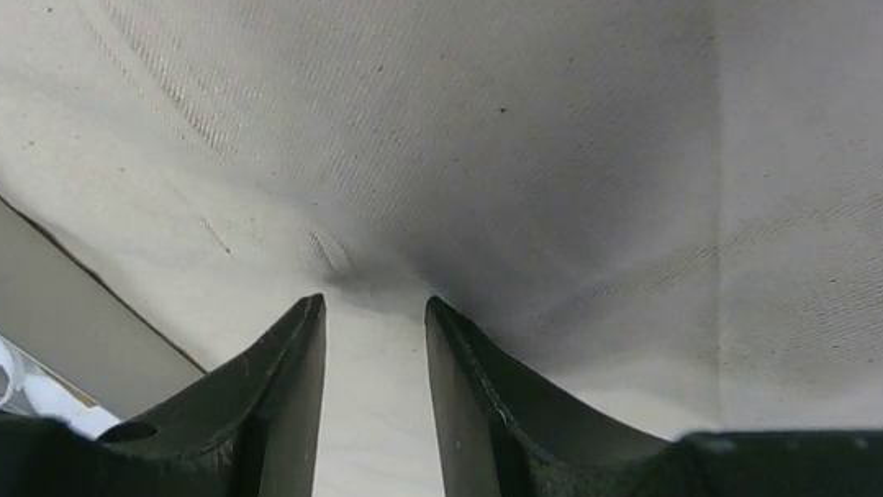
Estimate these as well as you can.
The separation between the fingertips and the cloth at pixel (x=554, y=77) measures 79 millimetres.
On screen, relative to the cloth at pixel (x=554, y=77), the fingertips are lower.
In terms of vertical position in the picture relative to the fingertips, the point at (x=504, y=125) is further up.
